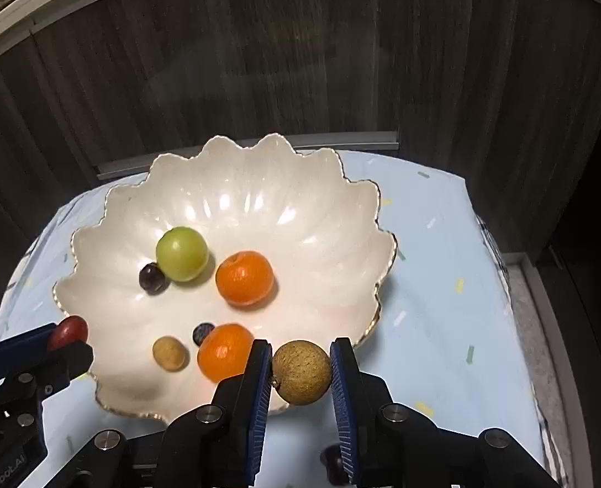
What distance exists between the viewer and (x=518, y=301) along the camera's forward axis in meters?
0.78

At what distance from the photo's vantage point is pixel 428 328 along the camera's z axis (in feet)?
0.84

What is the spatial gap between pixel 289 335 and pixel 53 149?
0.63 m

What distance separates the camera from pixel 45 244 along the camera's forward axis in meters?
0.37

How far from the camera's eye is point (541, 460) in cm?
16.3

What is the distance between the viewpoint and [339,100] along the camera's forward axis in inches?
19.91

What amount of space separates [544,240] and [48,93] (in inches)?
43.27

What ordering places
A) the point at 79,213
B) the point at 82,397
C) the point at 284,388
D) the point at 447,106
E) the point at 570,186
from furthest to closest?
the point at 570,186, the point at 447,106, the point at 79,213, the point at 82,397, the point at 284,388

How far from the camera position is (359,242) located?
276mm

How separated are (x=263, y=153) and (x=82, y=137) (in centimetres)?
44.2

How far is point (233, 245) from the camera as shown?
1.095 feet

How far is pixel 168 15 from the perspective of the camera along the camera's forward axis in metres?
0.39

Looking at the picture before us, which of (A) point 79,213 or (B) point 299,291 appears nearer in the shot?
(B) point 299,291

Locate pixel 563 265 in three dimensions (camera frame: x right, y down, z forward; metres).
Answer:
(0.594, 0.041, 0.603)

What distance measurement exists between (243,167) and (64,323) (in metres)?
0.24

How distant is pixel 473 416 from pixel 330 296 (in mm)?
150

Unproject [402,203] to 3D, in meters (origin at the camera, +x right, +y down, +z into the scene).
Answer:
(0.109, -0.043, 0.350)

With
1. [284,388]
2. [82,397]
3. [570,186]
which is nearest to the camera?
[284,388]

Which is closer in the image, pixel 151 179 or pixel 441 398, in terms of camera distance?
pixel 441 398

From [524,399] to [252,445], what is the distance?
0.23 meters

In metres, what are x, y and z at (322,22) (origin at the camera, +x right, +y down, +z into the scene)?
(0.031, -0.314, 0.408)

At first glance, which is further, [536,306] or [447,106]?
[536,306]

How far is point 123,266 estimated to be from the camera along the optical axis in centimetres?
30.8
